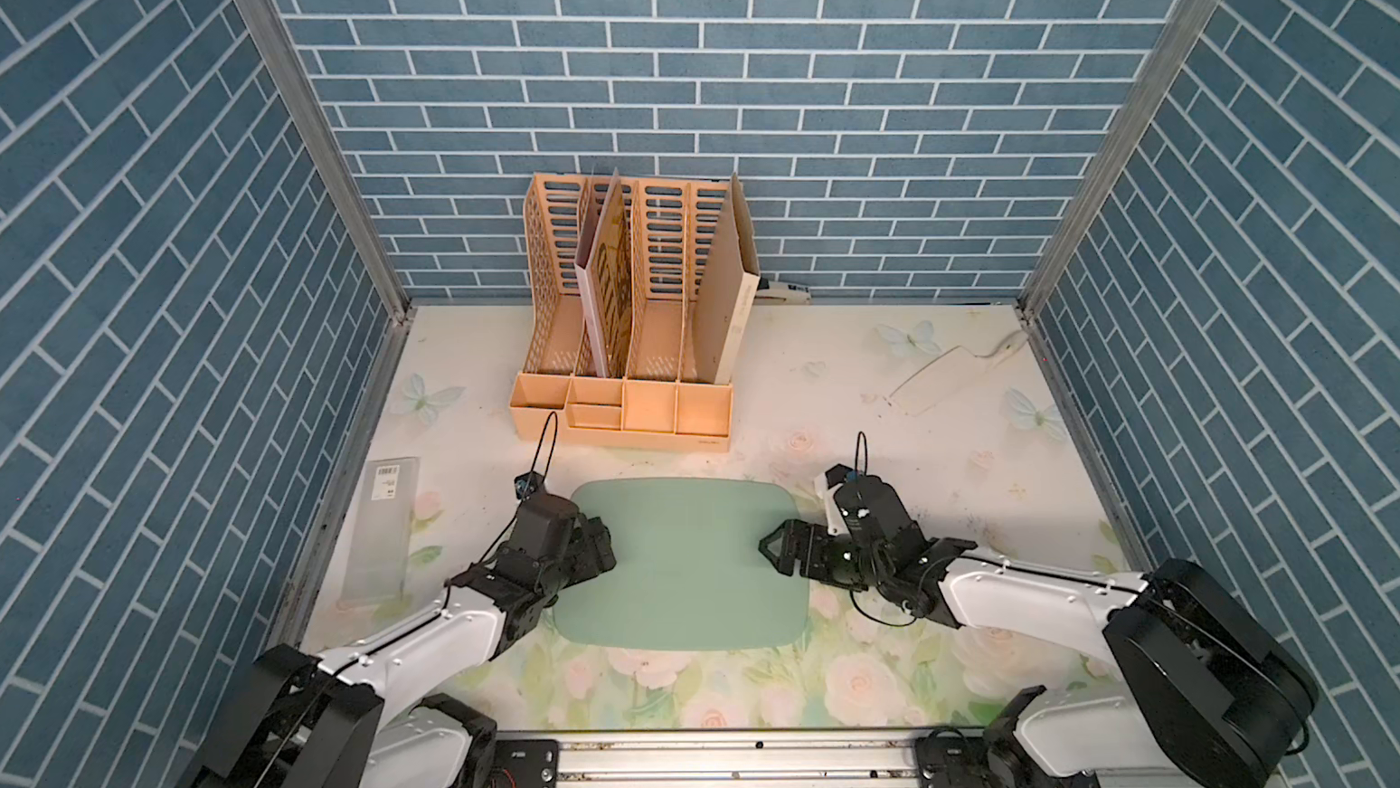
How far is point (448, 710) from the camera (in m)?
0.67
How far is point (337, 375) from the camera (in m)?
1.07
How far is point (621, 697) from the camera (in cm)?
81.2
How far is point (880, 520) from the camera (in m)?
0.70
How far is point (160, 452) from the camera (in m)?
0.70
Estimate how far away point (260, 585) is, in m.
0.88
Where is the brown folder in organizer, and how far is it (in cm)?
(606, 311), 95.6 cm
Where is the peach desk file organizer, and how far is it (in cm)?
(632, 317), 106.1 cm
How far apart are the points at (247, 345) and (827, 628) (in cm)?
82.6
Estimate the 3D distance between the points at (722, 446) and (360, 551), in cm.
52.9
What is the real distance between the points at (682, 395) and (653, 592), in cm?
28.1
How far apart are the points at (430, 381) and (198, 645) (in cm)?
47.9
